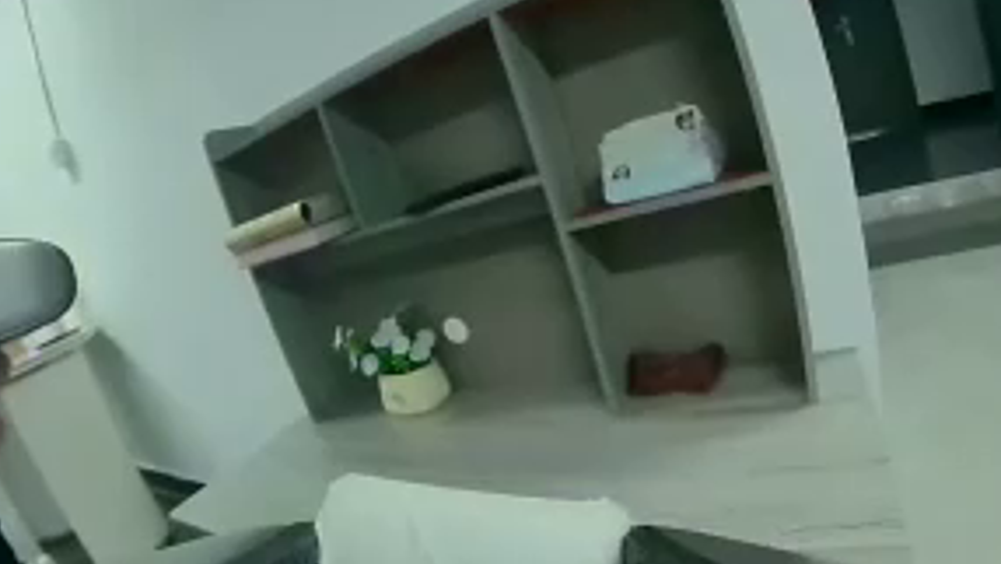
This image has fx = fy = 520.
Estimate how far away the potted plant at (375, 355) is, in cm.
89.1
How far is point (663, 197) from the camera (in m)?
0.560
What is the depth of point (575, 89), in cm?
67.6
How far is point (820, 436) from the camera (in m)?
0.475
